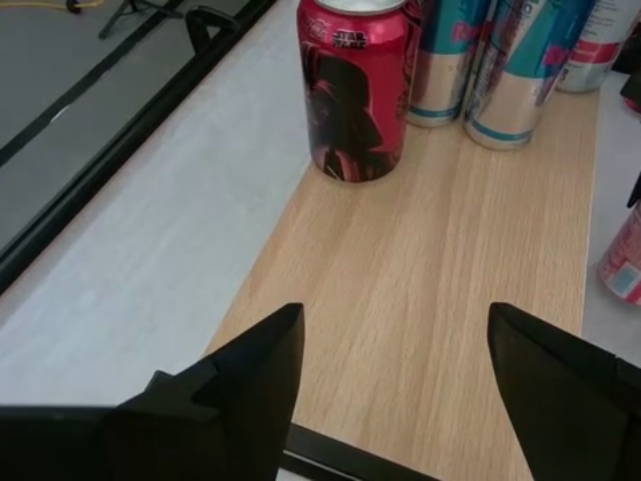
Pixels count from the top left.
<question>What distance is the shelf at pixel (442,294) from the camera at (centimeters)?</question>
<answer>24.8</answer>
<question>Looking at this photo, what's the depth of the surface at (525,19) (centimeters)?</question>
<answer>23.1</answer>
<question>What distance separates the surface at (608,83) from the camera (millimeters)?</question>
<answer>561</answer>
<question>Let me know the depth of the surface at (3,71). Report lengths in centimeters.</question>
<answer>199.8</answer>
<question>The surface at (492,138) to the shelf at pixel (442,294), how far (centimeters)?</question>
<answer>12.7</answer>
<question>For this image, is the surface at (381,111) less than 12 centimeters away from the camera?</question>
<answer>No.</answer>
